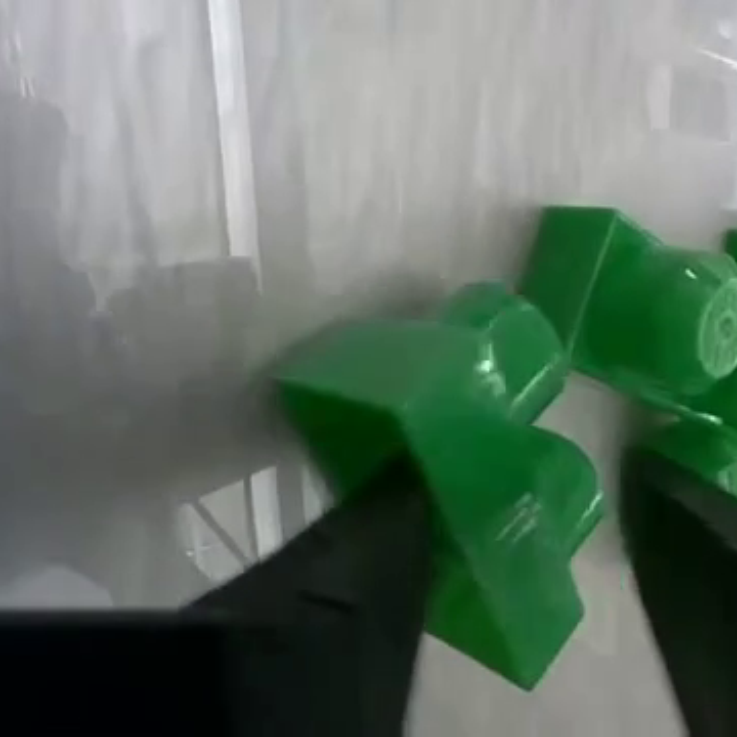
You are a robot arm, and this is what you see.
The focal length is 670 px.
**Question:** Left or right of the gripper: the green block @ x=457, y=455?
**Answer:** left

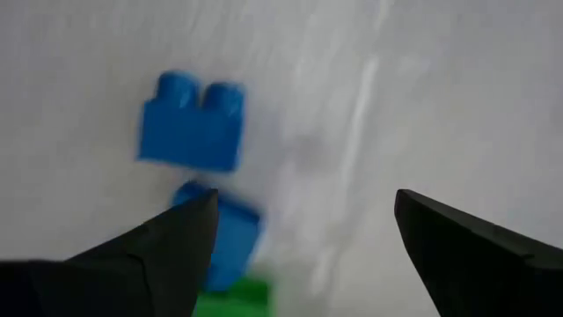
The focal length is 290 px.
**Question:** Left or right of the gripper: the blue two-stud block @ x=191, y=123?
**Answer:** left

